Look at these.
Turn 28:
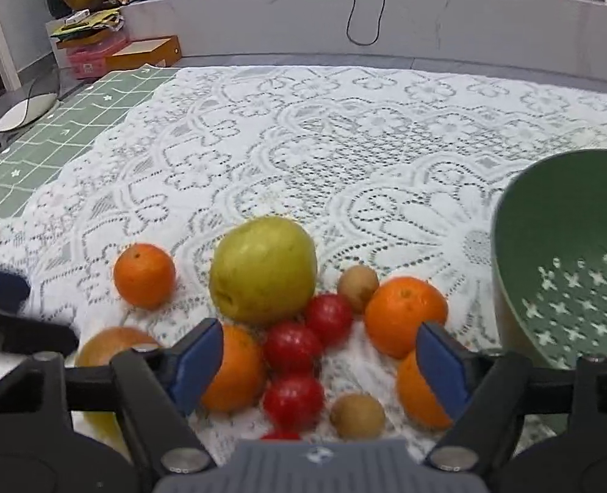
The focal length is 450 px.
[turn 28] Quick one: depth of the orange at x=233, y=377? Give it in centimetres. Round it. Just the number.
22
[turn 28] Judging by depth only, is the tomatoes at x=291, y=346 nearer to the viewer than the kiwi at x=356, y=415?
no
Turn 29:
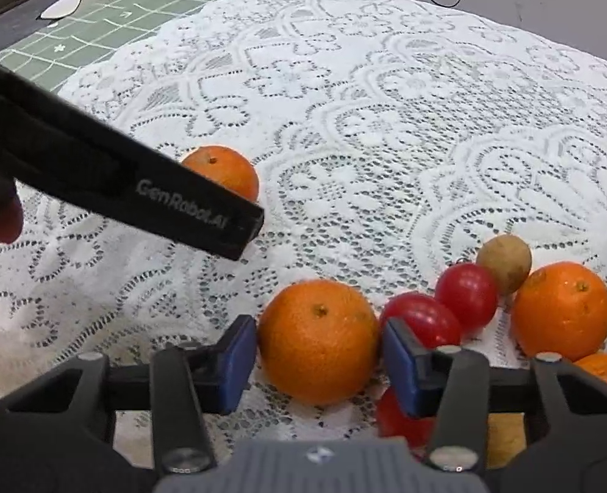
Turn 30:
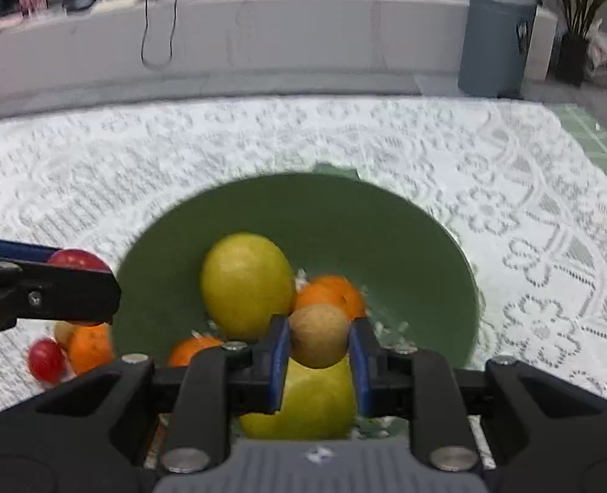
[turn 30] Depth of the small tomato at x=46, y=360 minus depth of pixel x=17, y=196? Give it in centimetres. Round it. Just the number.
-17
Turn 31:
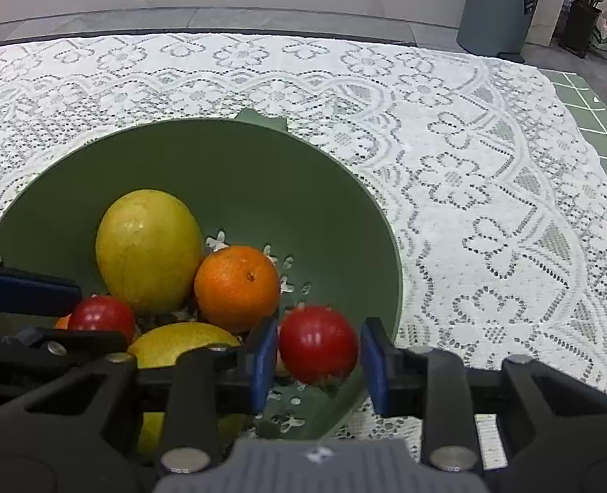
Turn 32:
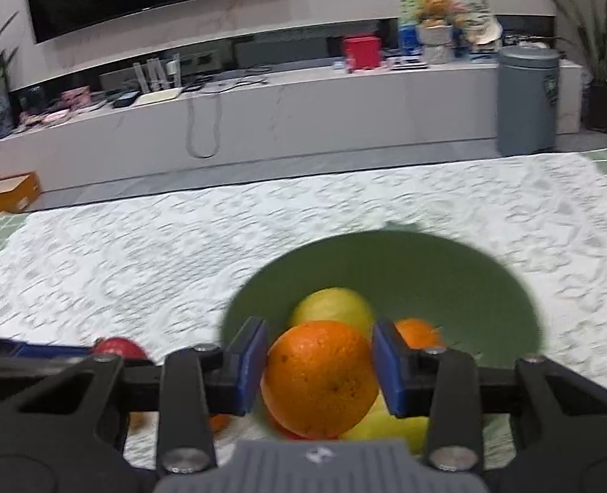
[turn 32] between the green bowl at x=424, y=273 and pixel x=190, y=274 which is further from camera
pixel x=190, y=274
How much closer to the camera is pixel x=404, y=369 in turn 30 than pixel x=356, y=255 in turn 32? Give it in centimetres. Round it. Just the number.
24
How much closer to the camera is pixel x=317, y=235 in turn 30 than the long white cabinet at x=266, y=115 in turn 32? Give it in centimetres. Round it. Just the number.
141
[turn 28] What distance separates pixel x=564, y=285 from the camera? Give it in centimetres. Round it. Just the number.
26
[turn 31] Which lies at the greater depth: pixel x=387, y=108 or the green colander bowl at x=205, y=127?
pixel x=387, y=108
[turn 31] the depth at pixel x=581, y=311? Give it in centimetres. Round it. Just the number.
27
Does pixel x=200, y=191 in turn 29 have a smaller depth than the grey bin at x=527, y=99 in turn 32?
yes
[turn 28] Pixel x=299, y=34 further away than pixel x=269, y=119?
yes
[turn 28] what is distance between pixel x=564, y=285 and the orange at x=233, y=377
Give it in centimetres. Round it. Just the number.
21
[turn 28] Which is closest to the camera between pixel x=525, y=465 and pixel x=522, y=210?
pixel x=525, y=465
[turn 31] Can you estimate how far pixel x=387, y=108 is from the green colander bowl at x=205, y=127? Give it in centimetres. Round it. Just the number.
22
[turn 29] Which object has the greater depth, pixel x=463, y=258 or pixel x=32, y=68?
pixel x=32, y=68
